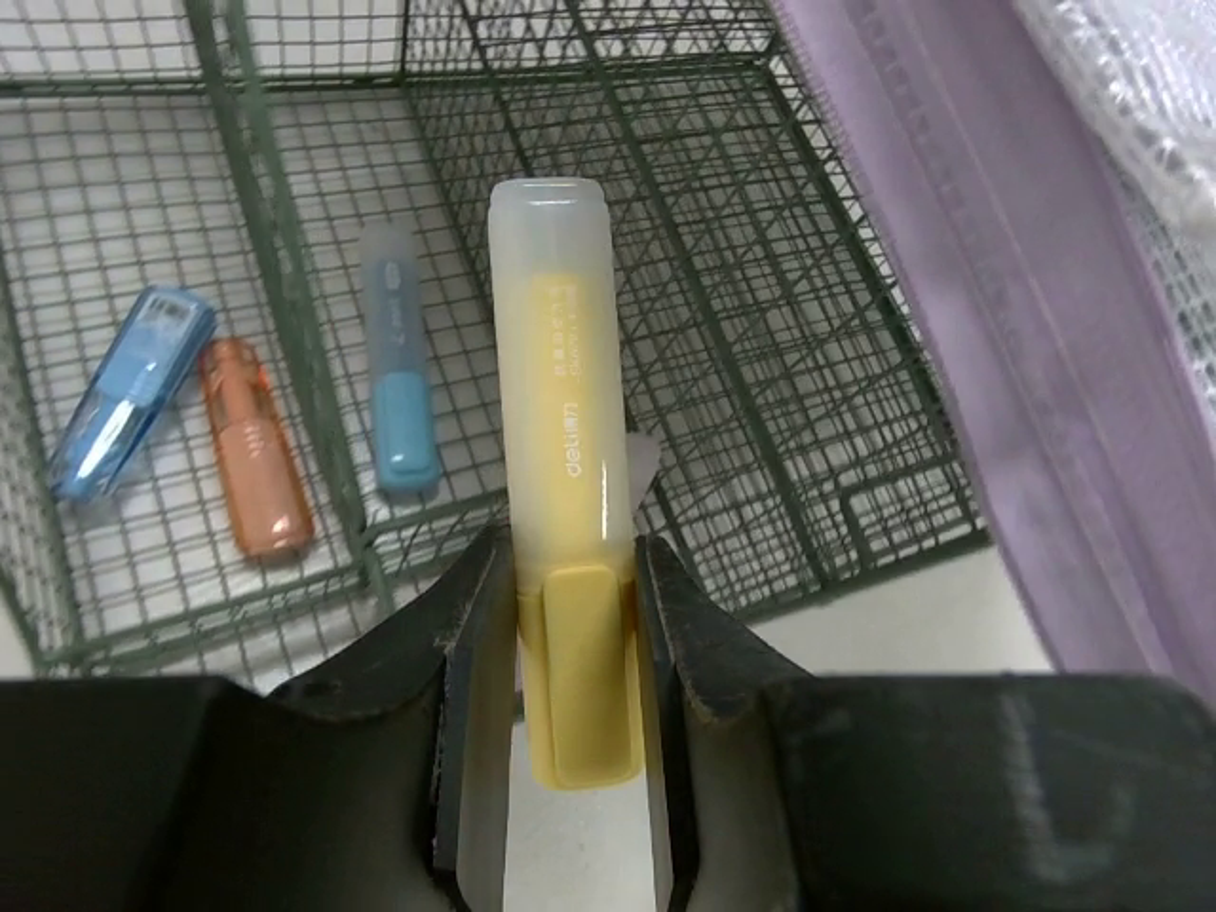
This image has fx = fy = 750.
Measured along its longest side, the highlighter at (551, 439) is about 0.116 m.
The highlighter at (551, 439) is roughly 0.023 m across.
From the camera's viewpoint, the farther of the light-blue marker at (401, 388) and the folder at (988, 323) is the light-blue marker.
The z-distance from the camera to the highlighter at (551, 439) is 0.140 m.
